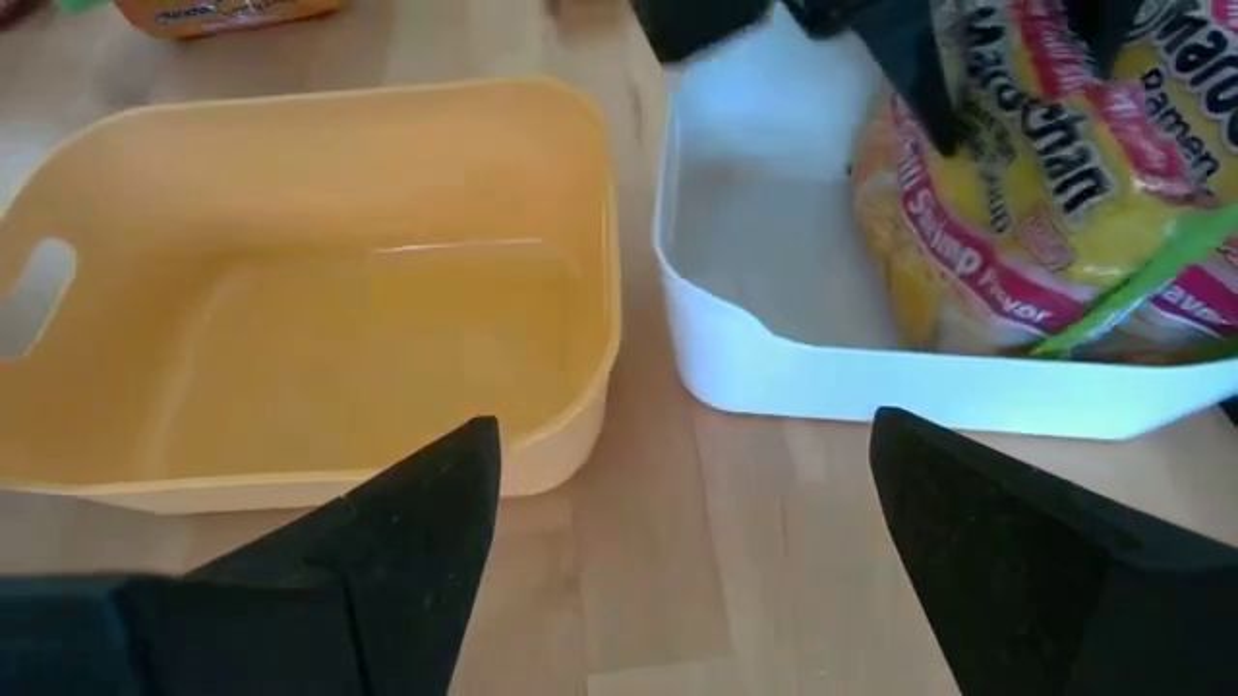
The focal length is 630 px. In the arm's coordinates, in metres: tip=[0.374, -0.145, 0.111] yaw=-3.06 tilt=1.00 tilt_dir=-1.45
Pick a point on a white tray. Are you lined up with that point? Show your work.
White tray: at (871, 377)
Going straight down, the gripper lands at: (667, 621)
Gap right in the image ≈ 0.065 m
Gap up in the image ≈ 0.059 m
Image right, in the arm's axes = (cos(yaw), sin(yaw)) = (cos(-3.06), sin(-3.06)) = (-0.997, -0.082)
Image up, in the arm's axes = (-sin(yaw), cos(yaw)) = (0.082, -0.997)
Move = gap right × image right + gap up × image up = 0.065 × (-0.997, -0.082) + 0.059 × (0.082, -0.997) = (-0.060, -0.064) m
Target = tip + move = (0.374, -0.145) + (-0.060, -0.064) = (0.314, -0.209) m
Distance to move = √((-0.060)² + (-0.064)²) = 0.088 m
Lined up (within 0.02 m)? 0.088 ≥ 0.02, so no
